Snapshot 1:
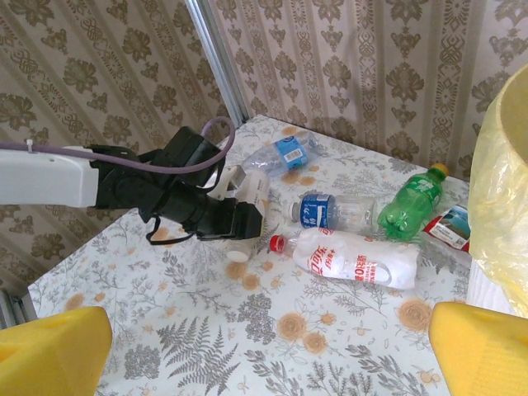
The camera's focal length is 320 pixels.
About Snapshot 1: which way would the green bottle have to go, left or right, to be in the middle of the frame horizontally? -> left
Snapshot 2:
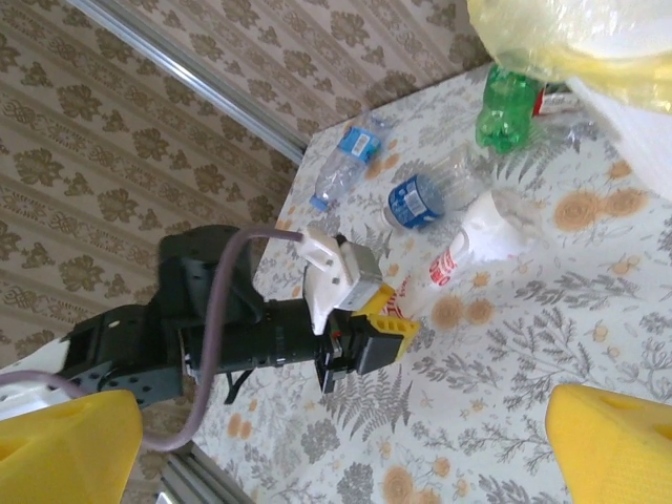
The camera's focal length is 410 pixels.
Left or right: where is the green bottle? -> right
